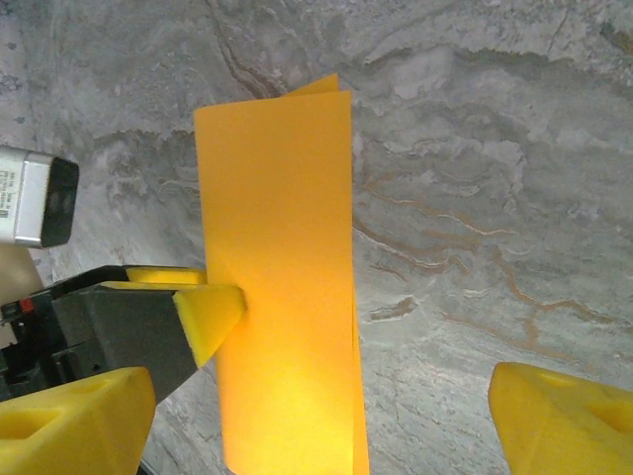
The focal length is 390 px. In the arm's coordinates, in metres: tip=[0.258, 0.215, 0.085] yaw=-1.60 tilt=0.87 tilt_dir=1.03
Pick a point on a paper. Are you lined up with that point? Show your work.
Paper: pixel (275, 155)
Where the gripper would land if lowered vertically: (457, 323)
Offset right in the image ≈ -0.085 m
Offset up in the image ≈ 0.071 m
Image right, in the arm's axes = (cos(yaw), sin(yaw)) = (cos(-1.60), sin(-1.60)) = (-0.029, -1.000)
Image up, in the arm's axes = (-sin(yaw), cos(yaw)) = (1.000, -0.029)
Move = offset right * image right + offset up * image up = -0.085 * (-0.029, -1.000) + 0.071 * (1.000, -0.029) = (0.073, 0.083) m
Target = tip + move = (0.258, 0.215) + (0.073, 0.083) = (0.331, 0.298) m
Length of the move = sqrt(0.073^2 + 0.083^2) = 0.111 m
Lined up (within 0.02 m)? 0.111 >= 0.02, so no
